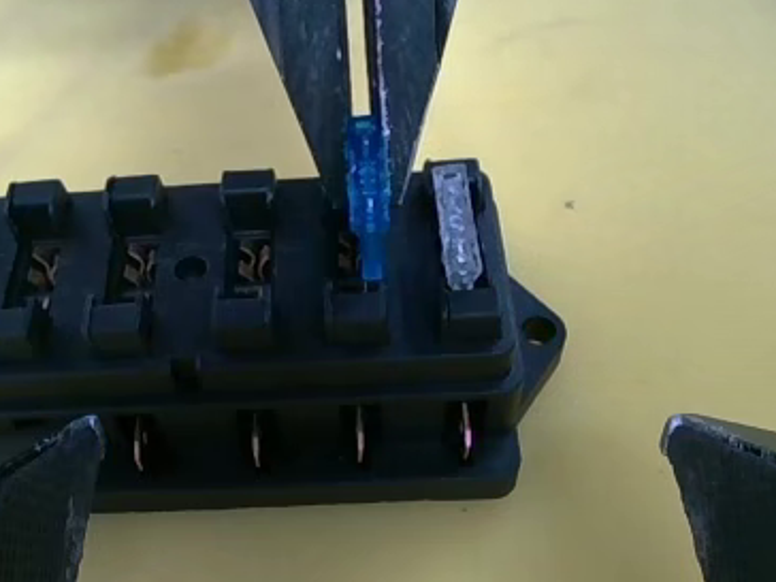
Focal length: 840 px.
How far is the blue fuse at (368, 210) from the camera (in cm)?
10.2
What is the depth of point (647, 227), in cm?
14.1
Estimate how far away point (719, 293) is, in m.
0.13
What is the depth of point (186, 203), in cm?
11.9
